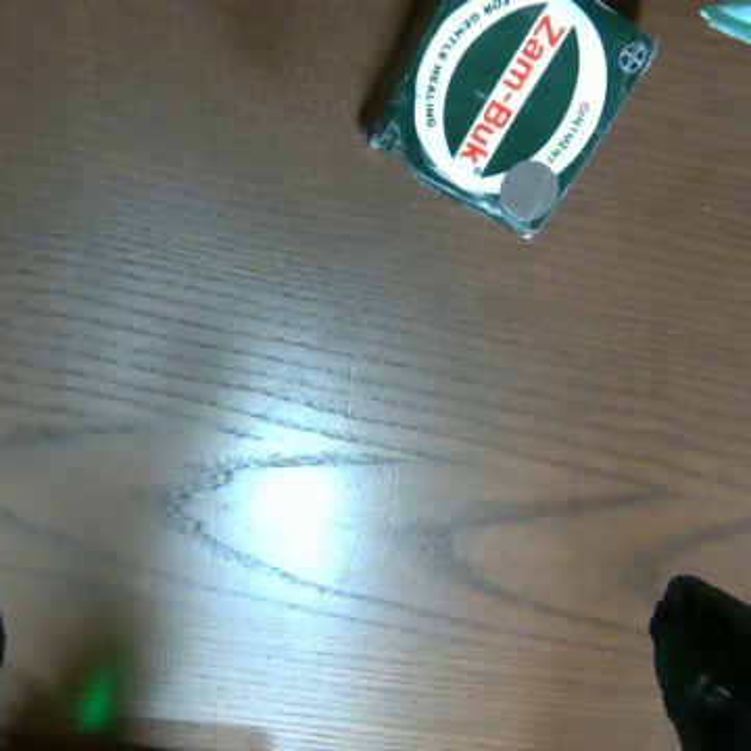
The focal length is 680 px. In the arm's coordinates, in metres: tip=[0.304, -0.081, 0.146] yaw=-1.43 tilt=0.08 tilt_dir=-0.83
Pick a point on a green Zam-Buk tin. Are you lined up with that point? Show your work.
Green Zam-Buk tin: at (522, 69)
Going straight down, the gripper lands at: (293, 292)
Gap right in the picture ≈ 0.063 m
Gap up in the picture ≈ 0.073 m
Picture right, in the arm's axes = (cos(yaw), sin(yaw)) = (cos(-1.43), sin(-1.43)) = (0.140, -0.990)
Picture up, in the arm's axes = (-sin(yaw), cos(yaw)) = (0.990, 0.140)
Move = gap right * picture right + gap up * picture up = 0.063 * (0.140, -0.990) + 0.073 * (0.990, 0.140) = (0.081, -0.052) m
Target = tip + move = (0.304, -0.081) + (0.081, -0.052) = (0.385, -0.133) m
Distance to move = sqrt(0.081^2 + (-0.052)^2) = 0.096 m
Lined up (within 0.02 m)? 0.096 >= 0.02, so no
